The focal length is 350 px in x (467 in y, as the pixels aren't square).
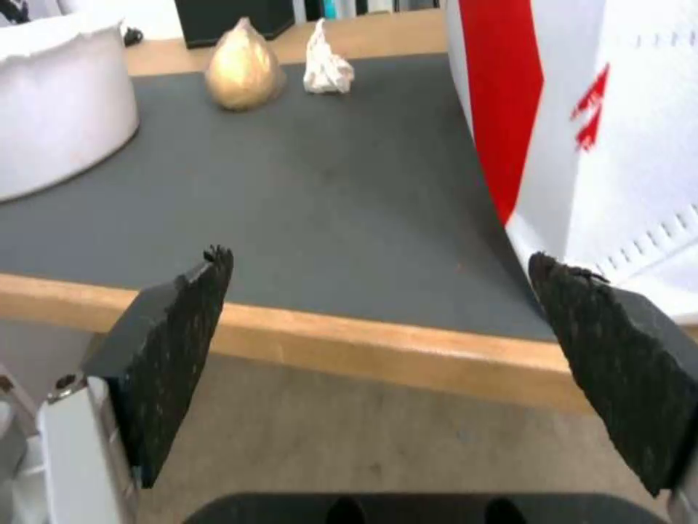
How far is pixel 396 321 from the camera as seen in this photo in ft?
0.645

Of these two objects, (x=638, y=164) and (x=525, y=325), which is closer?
(x=638, y=164)

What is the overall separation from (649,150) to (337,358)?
157 mm

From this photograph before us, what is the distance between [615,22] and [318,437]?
94.7cm

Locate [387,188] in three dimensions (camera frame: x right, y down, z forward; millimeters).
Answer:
(30, -43, 282)

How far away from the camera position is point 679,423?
0.235 ft

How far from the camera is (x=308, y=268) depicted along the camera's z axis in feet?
0.772

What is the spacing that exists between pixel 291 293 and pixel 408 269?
0.244 ft

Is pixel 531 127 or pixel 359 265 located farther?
pixel 359 265

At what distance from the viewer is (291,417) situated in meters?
0.999

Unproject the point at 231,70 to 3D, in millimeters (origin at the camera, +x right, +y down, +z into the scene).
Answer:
(-135, -163, 403)

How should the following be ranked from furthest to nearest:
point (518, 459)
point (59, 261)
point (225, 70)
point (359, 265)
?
point (518, 459)
point (225, 70)
point (59, 261)
point (359, 265)

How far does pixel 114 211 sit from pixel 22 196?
4.66 inches

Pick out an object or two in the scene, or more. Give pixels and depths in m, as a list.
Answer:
- bag (582, 123): 0.140 m

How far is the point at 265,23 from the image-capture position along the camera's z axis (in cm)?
68.6

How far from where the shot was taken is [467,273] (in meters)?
0.211

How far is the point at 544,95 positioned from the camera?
0.151m

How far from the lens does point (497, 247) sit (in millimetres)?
220
